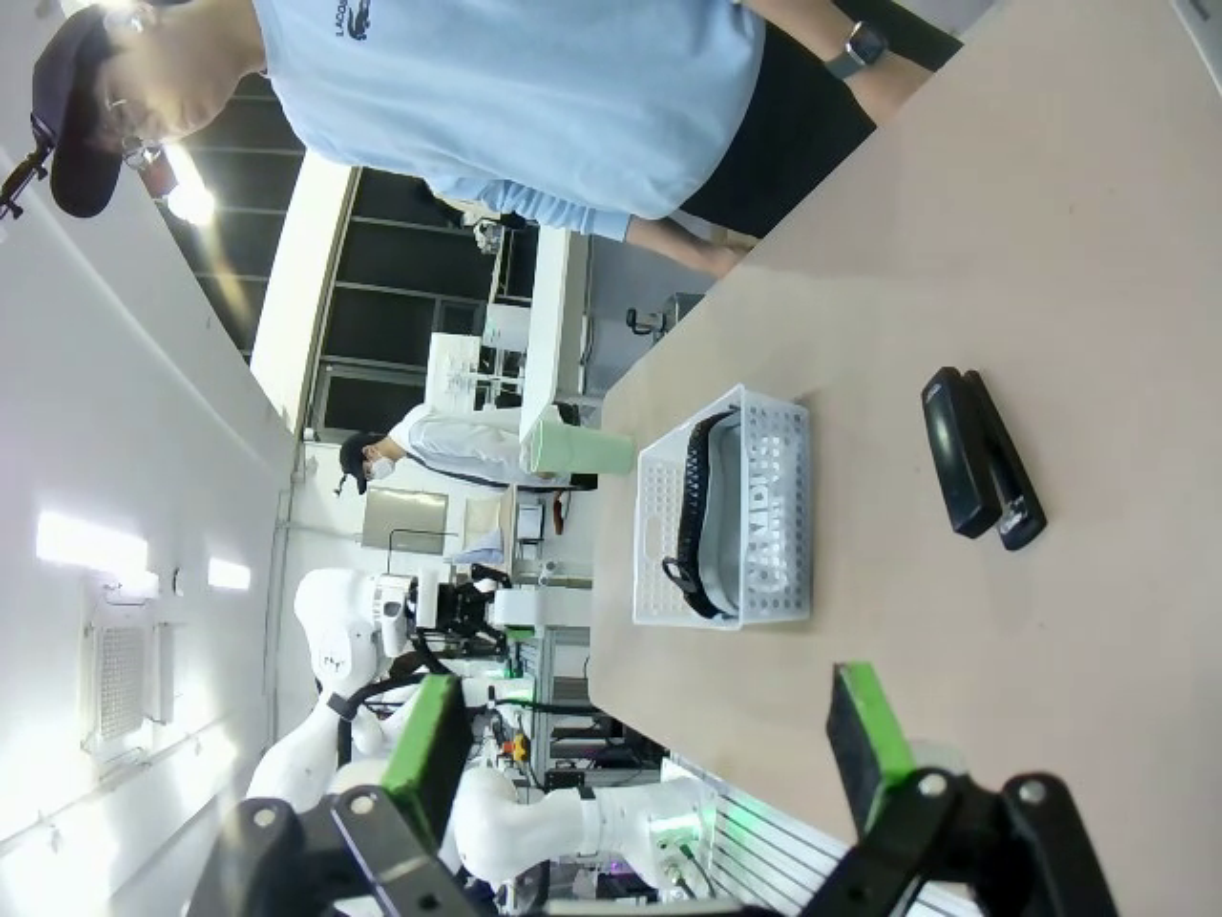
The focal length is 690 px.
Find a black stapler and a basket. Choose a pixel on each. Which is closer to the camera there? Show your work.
Black stapler: at (982, 476), depth ≈ 34.8 cm
Basket: at (774, 501), depth ≈ 59.0 cm
Depths: 34.8 < 59.0
Closer: black stapler
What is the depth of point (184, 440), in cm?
294.3
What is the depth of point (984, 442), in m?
0.36
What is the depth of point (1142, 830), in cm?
23.3
